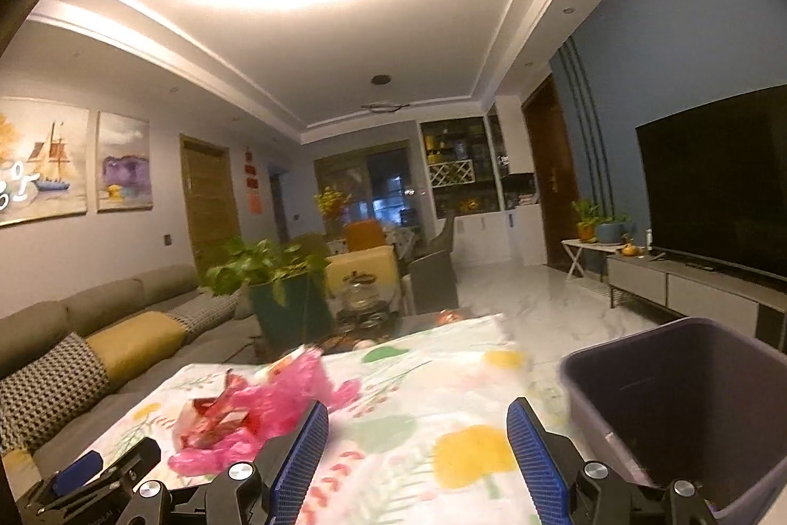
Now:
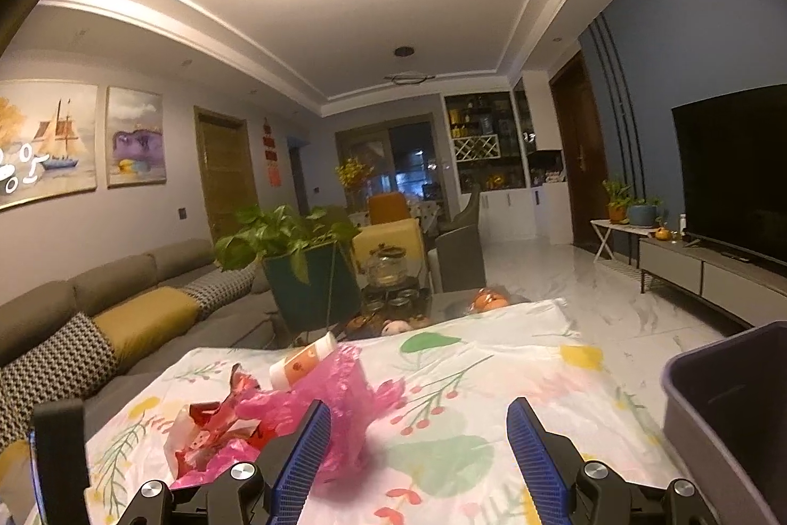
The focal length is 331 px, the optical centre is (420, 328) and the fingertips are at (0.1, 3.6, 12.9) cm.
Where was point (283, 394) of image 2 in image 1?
[266, 387]
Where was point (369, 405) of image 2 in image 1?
[331, 397]
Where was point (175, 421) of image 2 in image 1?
[179, 415]
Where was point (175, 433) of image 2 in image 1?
[180, 421]
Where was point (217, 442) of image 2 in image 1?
[214, 430]
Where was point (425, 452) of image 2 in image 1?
[369, 428]
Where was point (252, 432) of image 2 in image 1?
[242, 419]
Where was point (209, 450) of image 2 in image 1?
[208, 436]
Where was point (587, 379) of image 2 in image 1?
[504, 375]
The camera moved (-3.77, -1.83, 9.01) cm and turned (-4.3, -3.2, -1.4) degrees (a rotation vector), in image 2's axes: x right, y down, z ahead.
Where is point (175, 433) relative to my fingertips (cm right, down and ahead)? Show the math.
Match in image 1: (180, 421)
Lens distortion: large, but it mostly cancels out here
Without the rotation = (180, 421) rotated by (4.3, 3.2, 1.4) degrees = (209, 386)
Disparity in y = 386 - 433 = -47 px
Pixels from centre = 386 - 328 = 58 px
Depth = (focal length * move down - pixels from centre * move ahead) / disparity = (331 * (-1.83) - 58 * 9.01) / (-47) = (-605.73 - 522.58) / (-47) = -1128.31 / (-47) = 24.0 cm
Right of the camera ~ -23.4 cm
Down from the camera ~ 10.0 cm
From the fingertips = (right, down, depth) - fingertips = (-23.4, 10.0, 24.0) - (0.1, 3.6, 12.9) = (-23.5, 6.4, 11.1) cm
Is that point where the fingertips would close? no
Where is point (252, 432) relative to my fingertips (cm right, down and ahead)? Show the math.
Match in image 1: (242, 419)
Lens distortion: large, but it mostly cancels out here
Without the rotation = (242, 419) rotated by (4.3, 3.2, 1.4) degrees = (266, 387)
Disparity in y = 387 - 432 = -45 px
Pixels from centre = 387 - 328 = 59 px
Depth = (focal length * move down - pixels from centre * move ahead) / disparity = (331 * (-1.83) - 59 * 9.01) / (-45) = (-605.73 - 531.59) / (-45) = -1137.32 / (-45) = 25.3 cm
Right of the camera ~ -14.7 cm
Down from the camera ~ 9.1 cm
From the fingertips = (right, down, depth) - fingertips = (-14.7, 9.1, 25.3) - (0.1, 3.6, 12.9) = (-14.8, 5.5, 12.4) cm
Is that point where the fingertips would close? no
